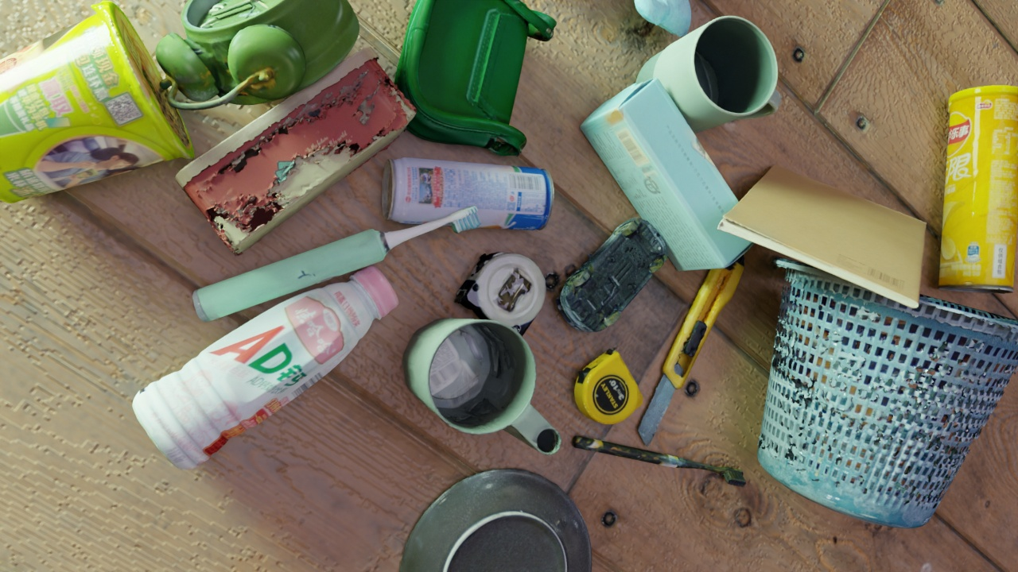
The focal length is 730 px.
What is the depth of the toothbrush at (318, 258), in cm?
55.8
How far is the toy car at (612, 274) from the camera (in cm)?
65.4
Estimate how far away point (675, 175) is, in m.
0.62
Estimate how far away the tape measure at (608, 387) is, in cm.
65.5
